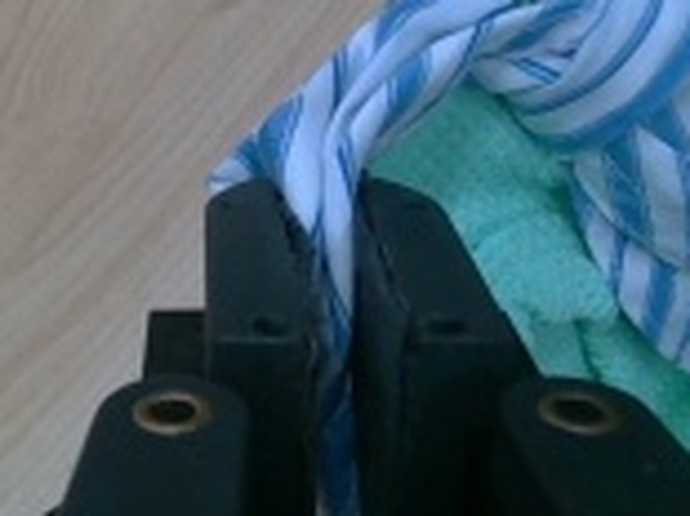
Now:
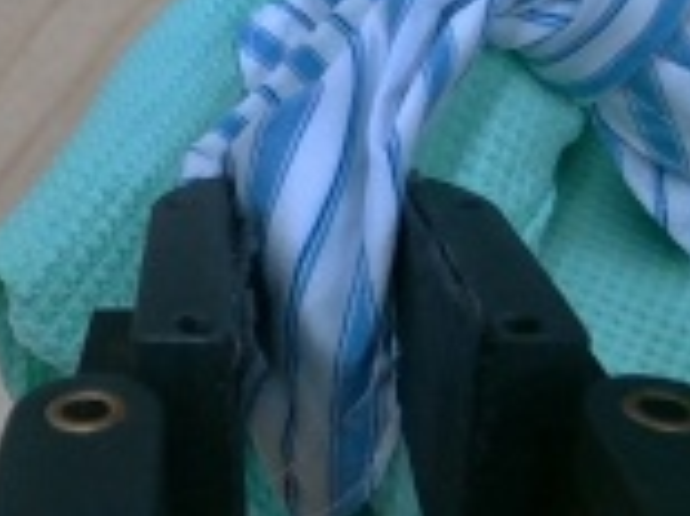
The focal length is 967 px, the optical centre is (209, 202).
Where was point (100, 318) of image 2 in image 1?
on the gripper
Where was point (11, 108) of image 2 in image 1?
hidden
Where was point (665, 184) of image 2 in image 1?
moved
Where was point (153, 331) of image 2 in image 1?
on the gripper
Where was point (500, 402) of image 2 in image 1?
on the gripper
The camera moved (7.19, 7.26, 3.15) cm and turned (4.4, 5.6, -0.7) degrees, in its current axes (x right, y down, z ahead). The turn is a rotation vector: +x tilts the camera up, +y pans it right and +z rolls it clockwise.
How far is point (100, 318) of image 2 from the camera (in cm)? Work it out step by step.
In image 1: it moves with the camera, so can't triangulate
Depth ≈ 9.1 cm
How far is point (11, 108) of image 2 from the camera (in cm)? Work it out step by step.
In image 1: hidden, so can't triangulate
Depth ≈ 17.1 cm
